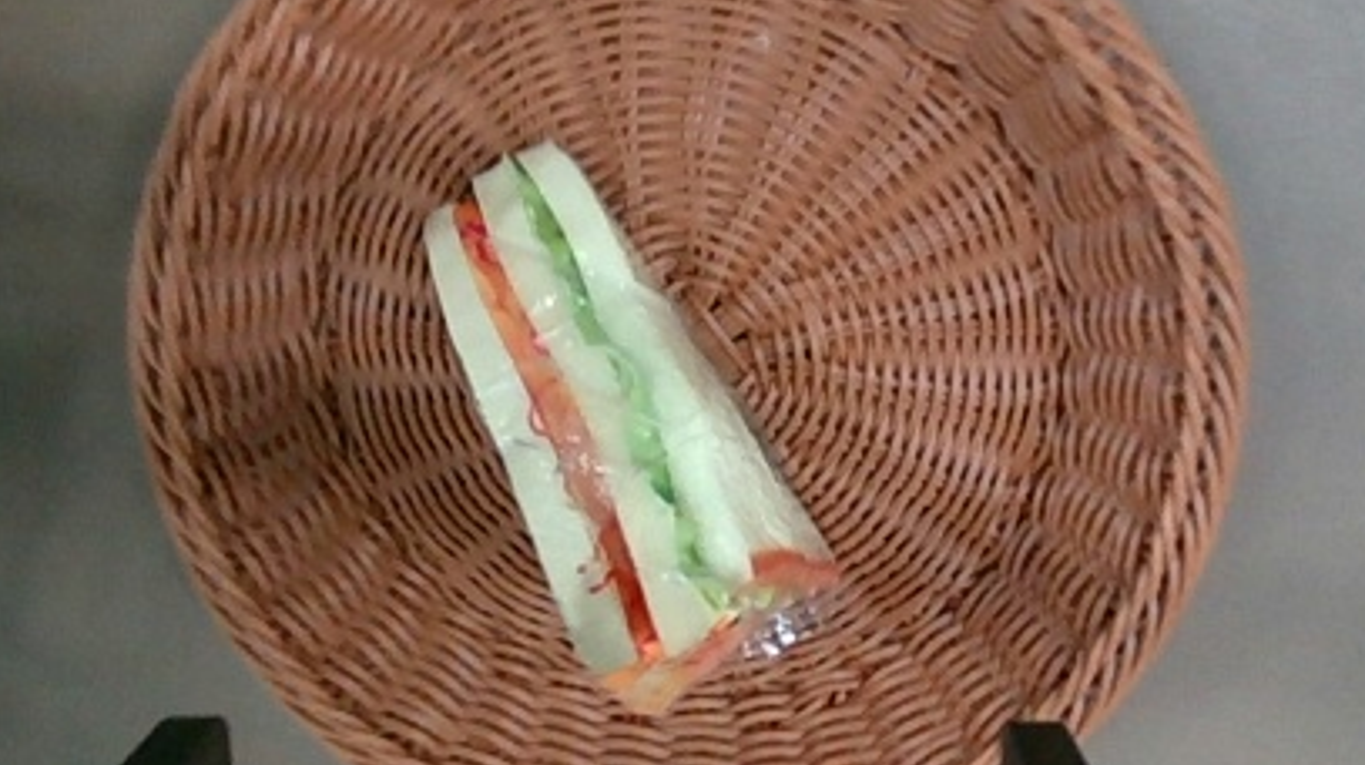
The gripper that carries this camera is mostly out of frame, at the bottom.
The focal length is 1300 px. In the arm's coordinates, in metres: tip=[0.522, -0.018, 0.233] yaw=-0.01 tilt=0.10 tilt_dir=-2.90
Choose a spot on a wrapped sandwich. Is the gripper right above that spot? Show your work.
Wrapped sandwich: pixel (612, 437)
Spot straight below the gripper: (728, 428)
Offset right in the picture ≈ -0.027 m
Offset up in the picture ≈ -0.001 m
Picture right, in the arm's axes = (cos(yaw), sin(yaw)) = (cos(-0.01), sin(-0.01)) = (1.000, -0.010)
Picture up, in the arm's axes = (-sin(yaw), cos(yaw)) = (0.010, 1.000)
Move = offset right · picture right + offset up · picture up = -0.027 · (1.000, -0.010) + (-0.001) · (0.010, 1.000) = (-0.027, -0.001) m
New position = tip + move = (0.522, -0.018) + (-0.027, -0.001) = (0.495, -0.019) m
Length of the move = √((-0.027)² + (-0.001)²) = 0.027 m
Lined up (within 0.02 m)? 0.027 ≥ 0.02, so no
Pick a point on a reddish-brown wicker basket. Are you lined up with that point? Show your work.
Reddish-brown wicker basket: pixel (1051, 139)
Spot straight below the gripper: (728, 428)
Offset right in the picture ≈ 0.080 m
Offset up in the picture ≈ 0.063 m
Picture right, in the arm's axes = (cos(yaw), sin(yaw)) = (cos(-0.01), sin(-0.01)) = (1.000, -0.010)
Picture up, in the arm's axes = (-sin(yaw), cos(yaw)) = (0.010, 1.000)
Move = offset right · picture right + offset up · picture up = 0.080 · (1.000, -0.010) + 0.063 · (0.010, 1.000) = (0.081, 0.062) m
New position = tip + move = (0.522, -0.018) + (0.081, 0.062) = (0.603, 0.044) m
Length of the move = √(0.081² + 0.062²) = 0.102 m
Lined up (within 0.02 m)? 0.102 ≥ 0.02, so no
